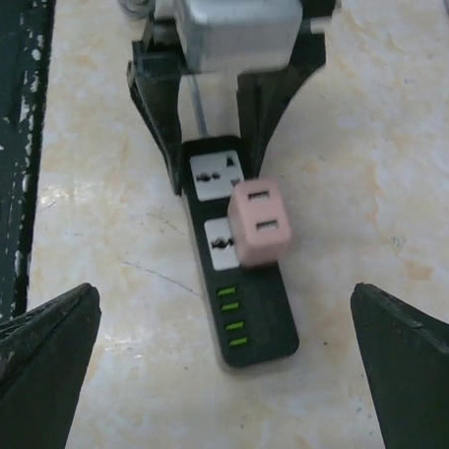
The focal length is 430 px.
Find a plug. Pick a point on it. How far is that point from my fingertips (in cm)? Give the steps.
Where the fingertips would meet: at (227, 298), depth: about 14.9 cm
Plug: at (260, 225), depth: about 23.4 cm
Ahead = object depth - fingertip depth = 23.4 - 14.9 = 8.5 cm
Right of the fingertips: about 1.6 cm
Down from the fingertips: about -2.8 cm
Straight-line distance = sqrt(ahead^2 + right^2 + down^2) = sqrt(8.5^2 + 1.6^2 + (-2.8)^2) = 9.1 cm
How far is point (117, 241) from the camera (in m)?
0.308
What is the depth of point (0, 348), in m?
0.090
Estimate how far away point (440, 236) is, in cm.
31.9
